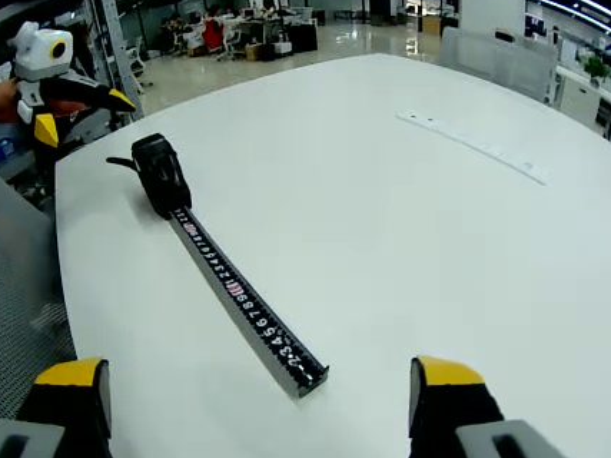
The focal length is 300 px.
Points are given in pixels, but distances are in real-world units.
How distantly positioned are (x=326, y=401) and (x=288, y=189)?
244 millimetres

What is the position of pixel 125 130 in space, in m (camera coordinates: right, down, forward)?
(-0.398, -0.222, 0.565)

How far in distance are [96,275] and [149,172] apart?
12.8 centimetres

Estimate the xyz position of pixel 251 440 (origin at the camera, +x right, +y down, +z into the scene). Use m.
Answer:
(-0.030, 0.137, 0.159)

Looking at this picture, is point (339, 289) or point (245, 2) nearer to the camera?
point (339, 289)

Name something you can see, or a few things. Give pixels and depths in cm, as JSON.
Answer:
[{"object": "case", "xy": [163, 171], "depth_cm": 30.0}]

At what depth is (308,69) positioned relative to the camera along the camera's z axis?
0.824 metres

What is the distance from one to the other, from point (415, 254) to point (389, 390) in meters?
0.134

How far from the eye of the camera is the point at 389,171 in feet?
1.260

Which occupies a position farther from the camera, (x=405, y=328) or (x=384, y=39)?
(x=384, y=39)

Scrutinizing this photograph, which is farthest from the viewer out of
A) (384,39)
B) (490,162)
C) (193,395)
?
(384,39)

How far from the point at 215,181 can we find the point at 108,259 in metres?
0.171

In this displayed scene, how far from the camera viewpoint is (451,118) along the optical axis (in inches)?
20.77

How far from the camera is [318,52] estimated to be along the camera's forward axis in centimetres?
418.7

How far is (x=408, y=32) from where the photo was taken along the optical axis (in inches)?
197.99

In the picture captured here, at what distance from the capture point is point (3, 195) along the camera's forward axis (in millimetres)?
235

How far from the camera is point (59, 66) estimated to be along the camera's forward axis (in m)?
0.258

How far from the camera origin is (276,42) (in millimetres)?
4210
